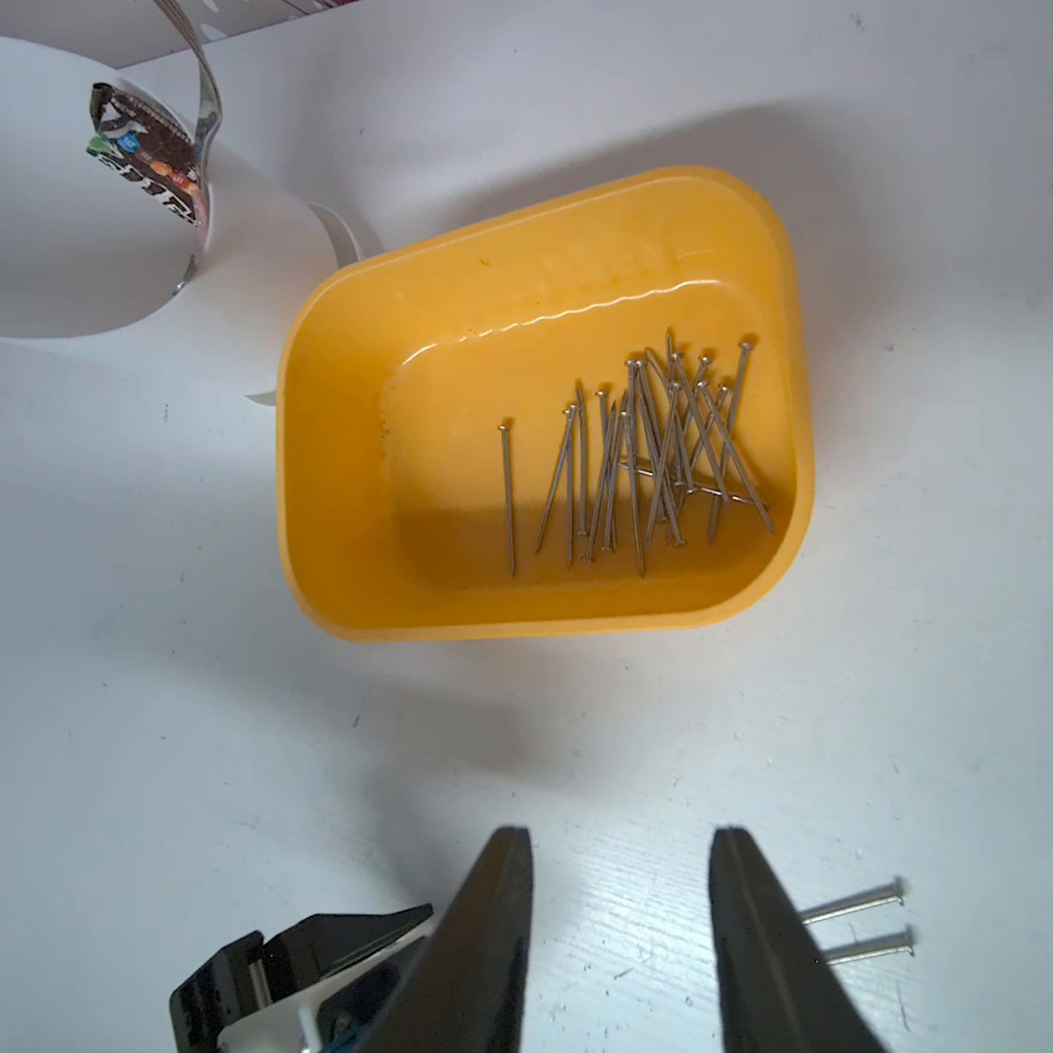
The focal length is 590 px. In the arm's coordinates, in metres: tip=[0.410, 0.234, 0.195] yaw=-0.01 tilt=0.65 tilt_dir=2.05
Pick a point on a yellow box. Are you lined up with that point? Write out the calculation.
Yellow box: at (447, 338)
Where the gripper would land if lowered straight down: (755, 685)
Offset right in the image ≈ -0.162 m
Offset up in the image ≈ 0.165 m
Image right, in the arm's axes = (cos(yaw), sin(yaw)) = (cos(-0.01), sin(-0.01)) = (1.000, -0.010)
Image up, in the arm's axes = (-sin(yaw), cos(yaw)) = (0.010, 1.000)
Move = offset right × image right + offset up × image up = -0.162 × (1.000, -0.010) + 0.165 × (0.010, 1.000) = (-0.160, 0.167) m
Target = tip + move = (0.410, 0.234) + (-0.160, 0.167) = (0.250, 0.401) m
Length of the move = √((-0.160)² + 0.167²) = 0.231 m
Lined up (within 0.02 m)? 0.231 ≥ 0.02, so no
